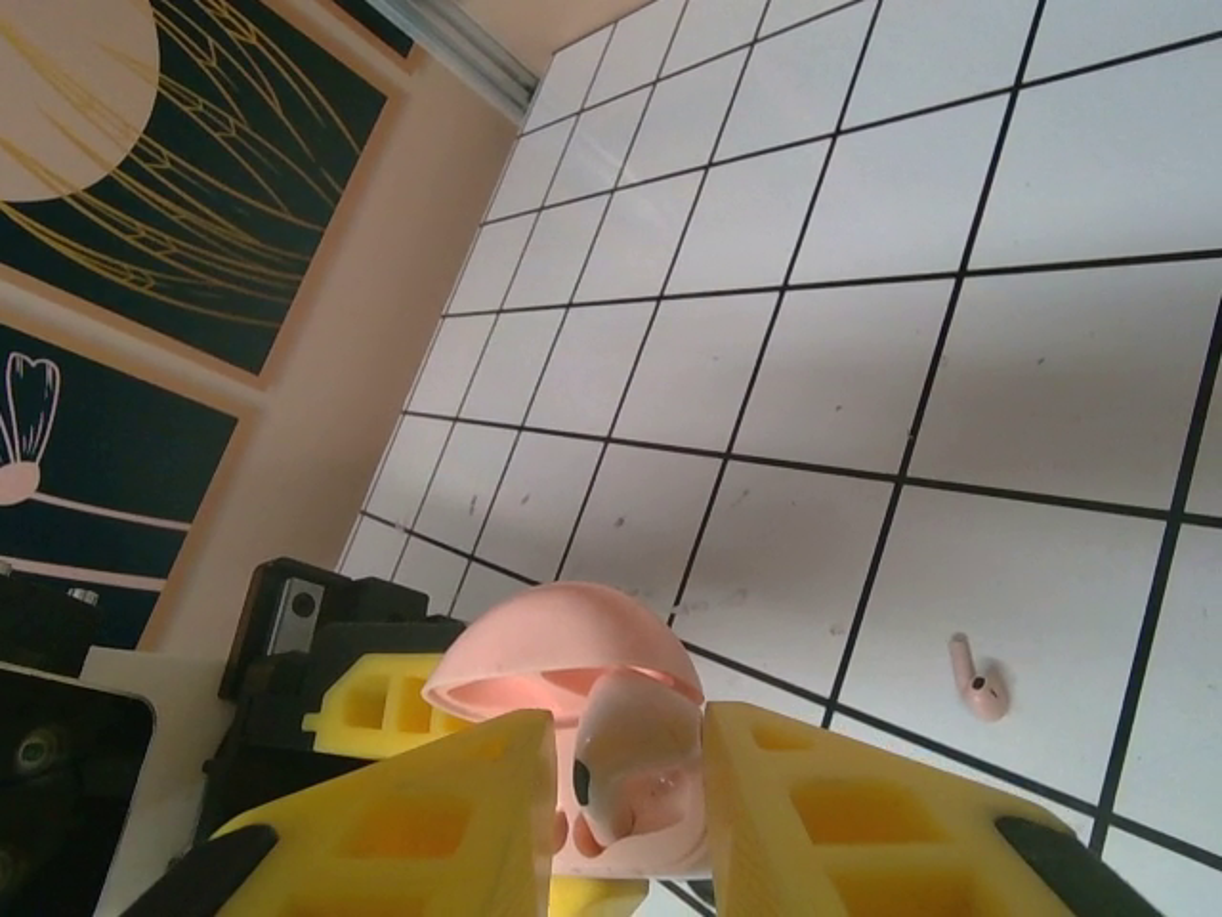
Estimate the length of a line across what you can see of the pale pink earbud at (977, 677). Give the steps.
True size ≈ 3.2 cm
Opposite edges: (956, 635), (997, 718)
Size in the image = √((997 − 956)² + (718 − 635)²) = 93 px
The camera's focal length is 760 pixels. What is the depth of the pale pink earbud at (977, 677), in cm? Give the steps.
Distance = focal length × true size / size in the image = 760 × 3.2 / 93 = 26.2 cm
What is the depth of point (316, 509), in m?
0.74
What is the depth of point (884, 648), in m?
0.30
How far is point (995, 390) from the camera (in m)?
0.31
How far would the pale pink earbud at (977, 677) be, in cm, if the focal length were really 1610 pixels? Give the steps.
Distance = focal length × true size / size in the image = 1610 × 3.2 / 93 = 55.4 cm
